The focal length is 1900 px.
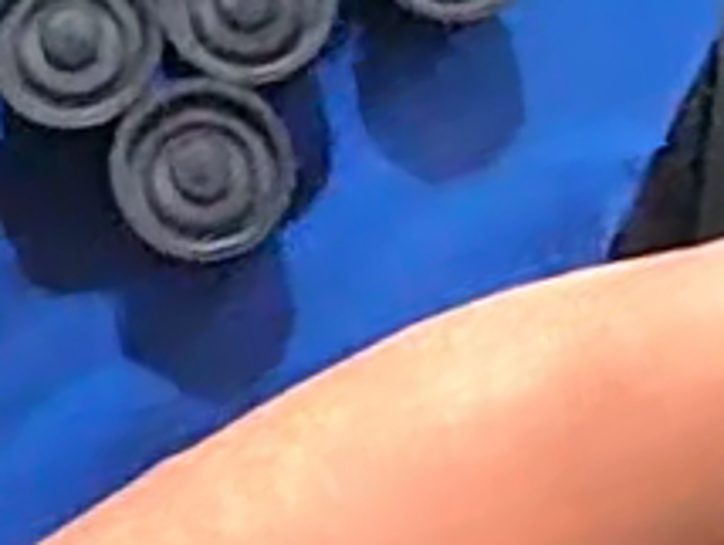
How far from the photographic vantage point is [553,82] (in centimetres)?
41.3

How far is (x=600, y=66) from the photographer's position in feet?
1.355

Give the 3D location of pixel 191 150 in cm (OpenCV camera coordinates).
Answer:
(-3.4, -2.4, 37.1)

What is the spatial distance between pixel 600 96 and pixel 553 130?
0.013m

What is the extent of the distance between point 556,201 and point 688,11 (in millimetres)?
52

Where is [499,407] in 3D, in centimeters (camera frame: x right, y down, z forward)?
(2.4, 2.3, 33.6)

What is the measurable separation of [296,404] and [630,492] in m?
0.062

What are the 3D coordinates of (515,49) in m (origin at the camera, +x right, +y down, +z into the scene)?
(0.033, -0.048, 0.412)

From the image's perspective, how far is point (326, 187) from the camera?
15.70 inches

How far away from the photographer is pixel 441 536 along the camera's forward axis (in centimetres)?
33.1

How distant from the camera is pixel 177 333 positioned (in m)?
0.389

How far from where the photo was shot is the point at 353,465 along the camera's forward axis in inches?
13.19

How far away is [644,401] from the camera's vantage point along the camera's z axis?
334mm

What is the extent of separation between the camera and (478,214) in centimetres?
40.5

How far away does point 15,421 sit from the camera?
390mm
